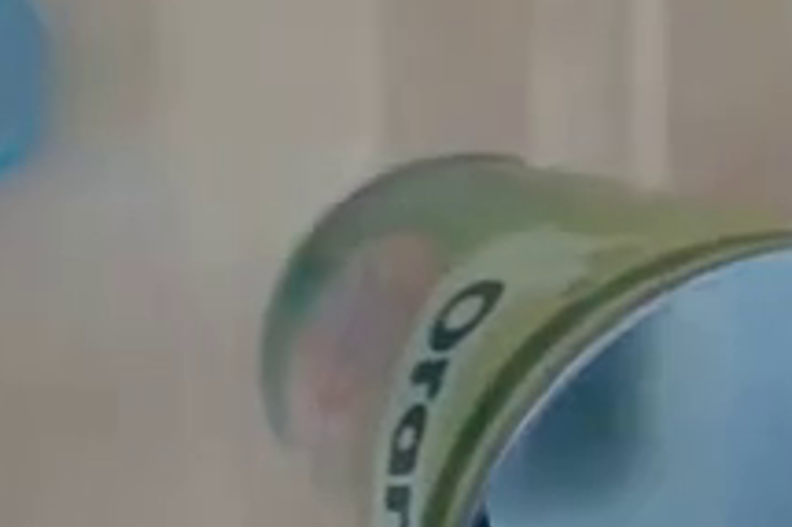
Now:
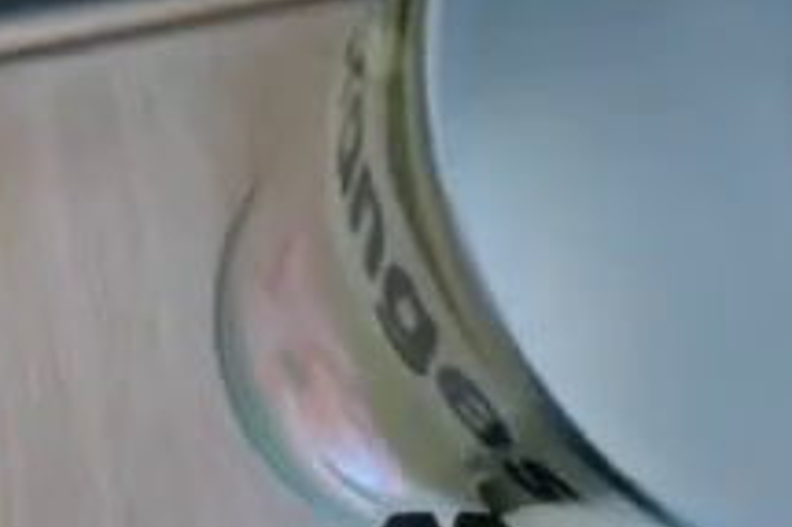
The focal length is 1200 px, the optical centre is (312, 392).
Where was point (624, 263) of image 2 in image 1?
out of view
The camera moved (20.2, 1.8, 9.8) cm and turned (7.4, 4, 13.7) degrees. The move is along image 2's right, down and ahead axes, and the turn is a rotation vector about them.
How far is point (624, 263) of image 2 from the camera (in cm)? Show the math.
Same point in image 1: out of view, so can't triangulate
Estimated depth ≈ 8.6 cm
